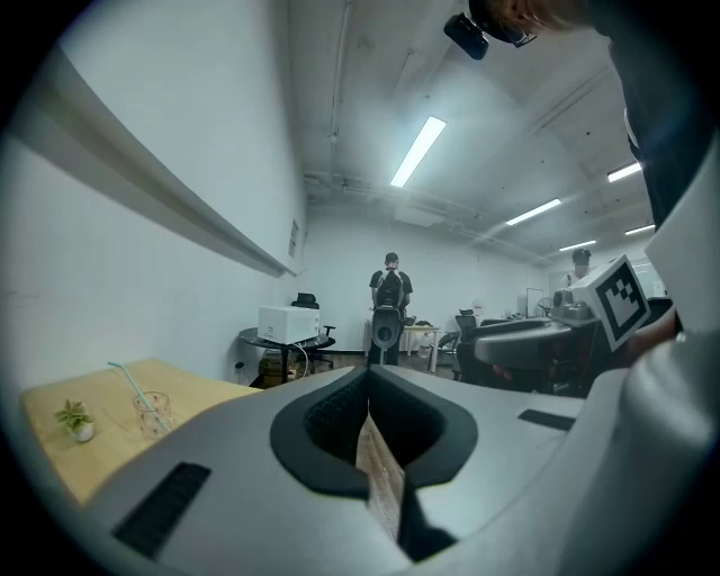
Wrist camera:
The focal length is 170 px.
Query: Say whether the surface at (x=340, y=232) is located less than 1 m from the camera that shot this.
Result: No
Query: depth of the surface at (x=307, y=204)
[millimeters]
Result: 3016 mm
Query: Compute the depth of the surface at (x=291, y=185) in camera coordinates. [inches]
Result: 74.9 in
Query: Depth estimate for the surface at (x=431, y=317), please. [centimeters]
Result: 347.6 cm
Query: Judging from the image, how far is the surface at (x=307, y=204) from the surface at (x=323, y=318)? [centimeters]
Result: 223.2 cm
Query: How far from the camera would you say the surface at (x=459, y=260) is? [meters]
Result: 3.729 m
